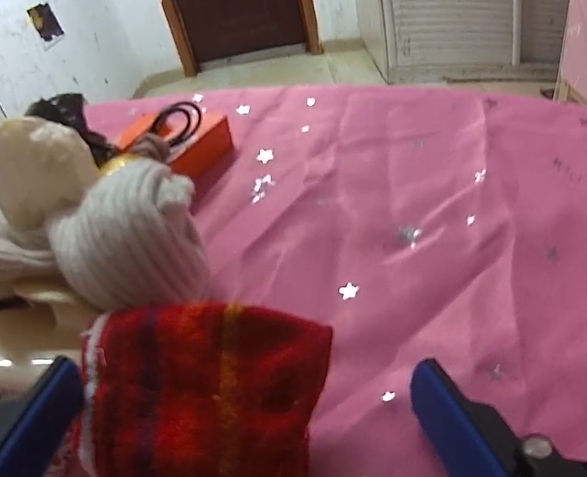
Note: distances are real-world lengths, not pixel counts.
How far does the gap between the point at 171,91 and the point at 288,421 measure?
98.99 inches

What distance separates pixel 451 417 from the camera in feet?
0.28

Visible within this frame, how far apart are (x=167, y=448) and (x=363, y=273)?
0.10m

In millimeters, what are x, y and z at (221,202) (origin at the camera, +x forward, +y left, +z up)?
(210, 38, 19)

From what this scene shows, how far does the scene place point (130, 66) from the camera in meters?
2.22

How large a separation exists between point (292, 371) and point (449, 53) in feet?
6.82

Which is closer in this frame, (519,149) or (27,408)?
(27,408)

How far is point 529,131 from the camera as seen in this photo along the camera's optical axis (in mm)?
218

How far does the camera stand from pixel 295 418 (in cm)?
9.5

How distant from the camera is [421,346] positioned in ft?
0.44

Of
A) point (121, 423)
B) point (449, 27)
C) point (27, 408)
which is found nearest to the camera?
point (27, 408)

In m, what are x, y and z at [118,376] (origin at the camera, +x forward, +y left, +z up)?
(0.099, 0.048, -0.039)

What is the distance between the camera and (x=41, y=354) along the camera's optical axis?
0.380 feet

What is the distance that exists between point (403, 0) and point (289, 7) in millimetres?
864

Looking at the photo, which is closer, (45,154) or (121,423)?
(121,423)

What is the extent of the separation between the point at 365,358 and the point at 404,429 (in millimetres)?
31

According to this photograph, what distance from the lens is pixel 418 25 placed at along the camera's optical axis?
1.66m

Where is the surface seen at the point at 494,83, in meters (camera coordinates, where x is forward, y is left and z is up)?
(1.786, -1.061, 0.802)

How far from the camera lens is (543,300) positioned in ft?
0.45

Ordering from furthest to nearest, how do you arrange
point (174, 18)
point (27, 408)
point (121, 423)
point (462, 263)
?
point (174, 18)
point (462, 263)
point (121, 423)
point (27, 408)

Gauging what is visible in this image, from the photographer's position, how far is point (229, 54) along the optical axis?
7.810ft

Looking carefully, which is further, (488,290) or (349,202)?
(349,202)

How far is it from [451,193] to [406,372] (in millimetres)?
98
